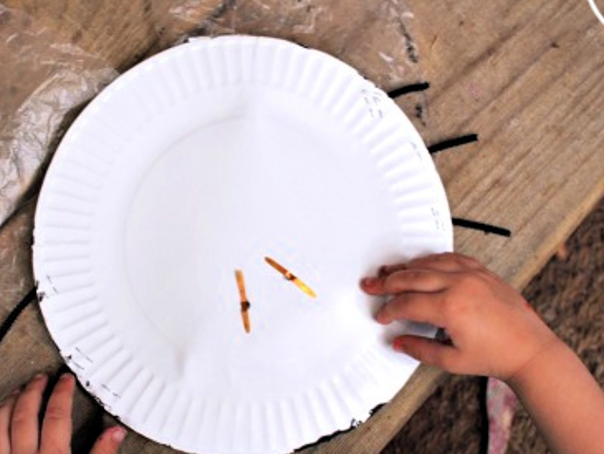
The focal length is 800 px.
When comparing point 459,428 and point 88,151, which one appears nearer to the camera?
point 88,151

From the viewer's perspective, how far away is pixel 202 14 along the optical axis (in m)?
0.66

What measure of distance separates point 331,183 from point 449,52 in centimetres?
16

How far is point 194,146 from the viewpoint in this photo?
626mm

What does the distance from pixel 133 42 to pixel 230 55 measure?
9cm

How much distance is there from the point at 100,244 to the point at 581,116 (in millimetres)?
418

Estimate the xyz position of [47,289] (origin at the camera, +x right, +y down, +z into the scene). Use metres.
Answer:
(-0.19, 0.05, 0.61)

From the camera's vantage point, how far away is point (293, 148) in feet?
2.09

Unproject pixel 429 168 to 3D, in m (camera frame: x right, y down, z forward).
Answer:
(0.10, -0.05, 0.64)

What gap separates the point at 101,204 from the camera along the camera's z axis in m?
0.61

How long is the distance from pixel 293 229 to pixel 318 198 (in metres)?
0.03

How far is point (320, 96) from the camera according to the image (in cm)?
64

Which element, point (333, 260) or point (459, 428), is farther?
point (459, 428)

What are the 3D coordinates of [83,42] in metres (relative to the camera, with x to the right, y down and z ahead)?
(-0.18, -0.15, 0.65)

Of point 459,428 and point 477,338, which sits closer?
point 477,338

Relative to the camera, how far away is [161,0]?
654 millimetres

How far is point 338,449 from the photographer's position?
67cm

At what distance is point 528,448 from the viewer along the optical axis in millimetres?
977

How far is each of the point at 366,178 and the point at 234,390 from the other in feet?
0.64

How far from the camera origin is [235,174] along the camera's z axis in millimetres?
628

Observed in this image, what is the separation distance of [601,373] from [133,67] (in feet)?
2.25
